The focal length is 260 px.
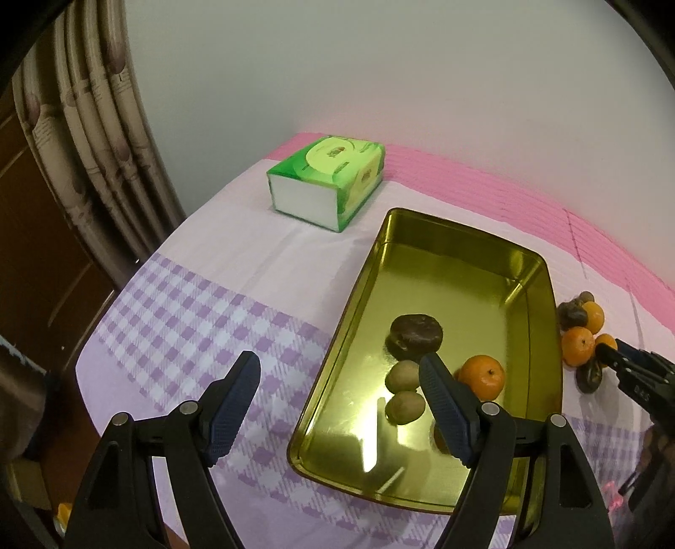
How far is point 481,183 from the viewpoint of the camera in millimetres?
370

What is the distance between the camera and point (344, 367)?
7.77 inches

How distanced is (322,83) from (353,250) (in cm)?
37.4

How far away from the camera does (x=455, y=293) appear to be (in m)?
0.238

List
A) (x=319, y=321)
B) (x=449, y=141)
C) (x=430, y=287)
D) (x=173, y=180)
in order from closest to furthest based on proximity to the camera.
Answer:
(x=319, y=321), (x=430, y=287), (x=449, y=141), (x=173, y=180)

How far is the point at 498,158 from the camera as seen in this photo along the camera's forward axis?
36.0 cm

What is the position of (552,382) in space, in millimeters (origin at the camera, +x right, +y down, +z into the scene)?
(169, 77, 142)

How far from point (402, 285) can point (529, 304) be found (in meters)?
0.146

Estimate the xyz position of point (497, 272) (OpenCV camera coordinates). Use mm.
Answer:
(176, -14, 249)

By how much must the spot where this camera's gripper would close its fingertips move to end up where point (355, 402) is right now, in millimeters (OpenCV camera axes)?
(13, 53, 50)

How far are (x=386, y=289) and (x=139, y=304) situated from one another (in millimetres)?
273

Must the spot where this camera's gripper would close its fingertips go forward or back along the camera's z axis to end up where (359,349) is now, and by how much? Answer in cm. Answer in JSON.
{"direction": "forward", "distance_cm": 7.6}

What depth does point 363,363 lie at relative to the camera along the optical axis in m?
0.199

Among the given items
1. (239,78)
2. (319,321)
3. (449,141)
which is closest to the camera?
(319,321)

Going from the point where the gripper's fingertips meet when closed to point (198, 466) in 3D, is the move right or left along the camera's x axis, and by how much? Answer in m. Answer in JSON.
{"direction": "left", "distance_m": 0.035}

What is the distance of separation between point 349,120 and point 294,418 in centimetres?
50.2

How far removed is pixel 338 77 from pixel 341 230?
1.101ft

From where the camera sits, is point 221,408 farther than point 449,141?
No

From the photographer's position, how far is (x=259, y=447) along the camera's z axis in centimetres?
15.7

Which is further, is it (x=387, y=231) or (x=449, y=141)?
(x=449, y=141)

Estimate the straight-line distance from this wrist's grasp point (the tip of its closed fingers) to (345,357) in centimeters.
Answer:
7.4

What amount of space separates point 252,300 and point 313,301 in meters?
0.058

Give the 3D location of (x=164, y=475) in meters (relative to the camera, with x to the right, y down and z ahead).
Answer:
(-0.143, 0.156, 0.133)

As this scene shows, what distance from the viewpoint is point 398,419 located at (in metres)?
0.162

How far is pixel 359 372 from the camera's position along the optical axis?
19.5 centimetres

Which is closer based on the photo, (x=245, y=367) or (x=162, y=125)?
(x=245, y=367)

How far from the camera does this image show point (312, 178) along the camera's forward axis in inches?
10.08
